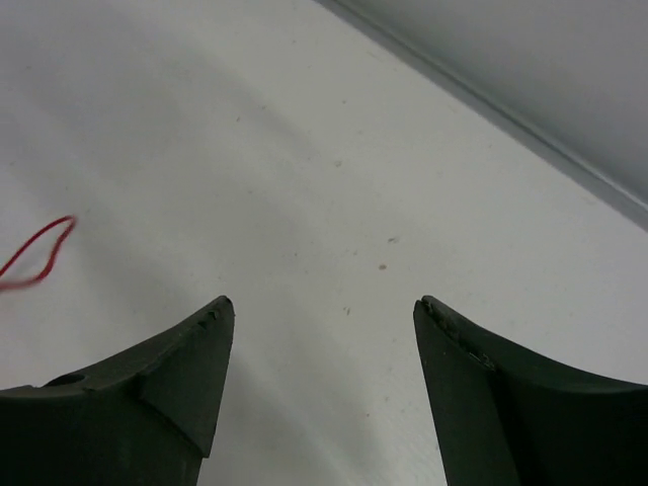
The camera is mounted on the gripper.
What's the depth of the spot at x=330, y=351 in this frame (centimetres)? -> 27.8 centimetres
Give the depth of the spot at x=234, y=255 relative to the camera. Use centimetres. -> 30.8 centimetres
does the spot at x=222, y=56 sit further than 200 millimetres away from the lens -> yes
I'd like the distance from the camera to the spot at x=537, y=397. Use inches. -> 2.5 inches
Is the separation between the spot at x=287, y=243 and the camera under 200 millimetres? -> no
